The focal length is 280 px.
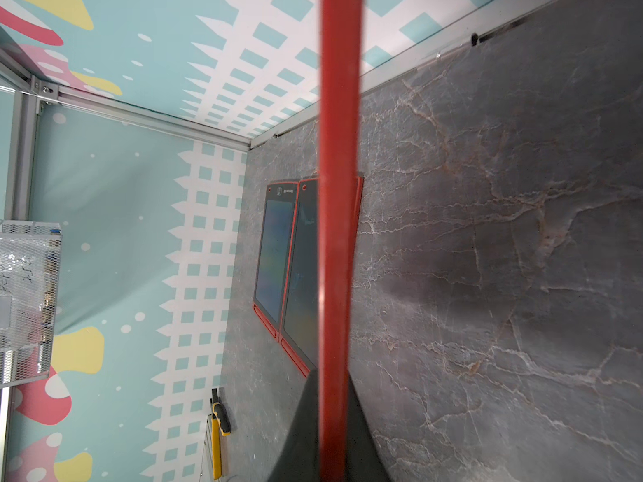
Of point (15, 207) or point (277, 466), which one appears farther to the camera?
point (15, 207)

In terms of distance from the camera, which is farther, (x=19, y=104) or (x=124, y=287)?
(x=124, y=287)

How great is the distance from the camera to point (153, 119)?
64.6 cm

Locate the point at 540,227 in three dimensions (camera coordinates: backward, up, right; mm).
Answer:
(-138, 7, 113)

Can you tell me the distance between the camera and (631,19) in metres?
0.11

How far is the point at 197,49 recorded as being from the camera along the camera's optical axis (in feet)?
1.15

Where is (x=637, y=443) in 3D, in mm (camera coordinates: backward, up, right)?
(-105, -74, 124)

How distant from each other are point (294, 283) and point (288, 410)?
15.6 centimetres

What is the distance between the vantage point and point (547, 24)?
0.461 ft

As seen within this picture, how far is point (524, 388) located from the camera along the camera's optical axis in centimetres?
13.9

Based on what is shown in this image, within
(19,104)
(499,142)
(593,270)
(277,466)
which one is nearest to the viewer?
(277,466)

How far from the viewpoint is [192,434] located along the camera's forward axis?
2.645 feet

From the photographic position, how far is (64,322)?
25.18 inches

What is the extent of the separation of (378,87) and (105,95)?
2.029 ft

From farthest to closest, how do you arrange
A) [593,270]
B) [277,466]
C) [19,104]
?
1. [19,104]
2. [593,270]
3. [277,466]

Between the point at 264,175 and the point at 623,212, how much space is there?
20.17 inches

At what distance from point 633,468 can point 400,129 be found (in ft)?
0.72

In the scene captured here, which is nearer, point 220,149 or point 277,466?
point 277,466

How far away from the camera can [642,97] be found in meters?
0.11

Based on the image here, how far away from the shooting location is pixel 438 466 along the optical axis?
17.7 centimetres

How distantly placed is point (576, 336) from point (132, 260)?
0.80 m

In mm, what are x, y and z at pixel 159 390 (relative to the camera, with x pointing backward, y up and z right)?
(-750, -366, -424)

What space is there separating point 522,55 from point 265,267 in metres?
0.43
